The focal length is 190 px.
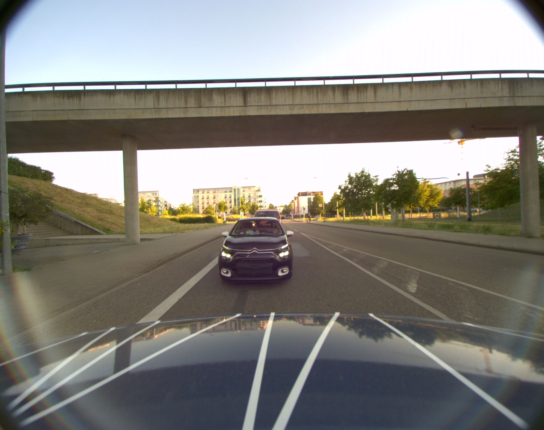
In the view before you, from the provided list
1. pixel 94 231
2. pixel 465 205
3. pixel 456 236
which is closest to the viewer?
pixel 456 236

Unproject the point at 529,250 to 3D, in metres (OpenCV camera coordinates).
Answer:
(9.98, 1.31, 7.43)

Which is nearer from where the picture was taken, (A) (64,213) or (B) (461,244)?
(B) (461,244)

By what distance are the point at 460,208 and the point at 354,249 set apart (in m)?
33.6

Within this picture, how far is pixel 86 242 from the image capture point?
1128 centimetres

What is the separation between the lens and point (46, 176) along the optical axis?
20.1 meters

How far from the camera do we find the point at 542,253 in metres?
6.85

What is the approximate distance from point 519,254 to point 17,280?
52.3 feet

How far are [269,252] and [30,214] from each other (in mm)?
11932

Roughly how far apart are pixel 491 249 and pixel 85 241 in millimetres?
20490

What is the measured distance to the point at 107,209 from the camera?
2125 centimetres

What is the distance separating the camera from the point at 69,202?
59.3 feet

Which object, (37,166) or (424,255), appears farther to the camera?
(37,166)

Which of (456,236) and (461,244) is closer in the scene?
(461,244)

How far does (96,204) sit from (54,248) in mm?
13248

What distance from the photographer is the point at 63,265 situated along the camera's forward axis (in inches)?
251

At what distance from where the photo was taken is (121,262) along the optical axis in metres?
6.52

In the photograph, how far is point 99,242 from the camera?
11.3 m

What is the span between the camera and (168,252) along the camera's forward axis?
8.13 metres

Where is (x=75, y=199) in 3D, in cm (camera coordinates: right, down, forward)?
(-1983, -174, 1914)

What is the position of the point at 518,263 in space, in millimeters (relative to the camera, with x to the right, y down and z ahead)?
(7648, 1444, 5961)

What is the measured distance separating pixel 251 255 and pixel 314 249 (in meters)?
5.56

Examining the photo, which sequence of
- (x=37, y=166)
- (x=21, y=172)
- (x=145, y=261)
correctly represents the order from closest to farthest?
(x=145, y=261)
(x=21, y=172)
(x=37, y=166)
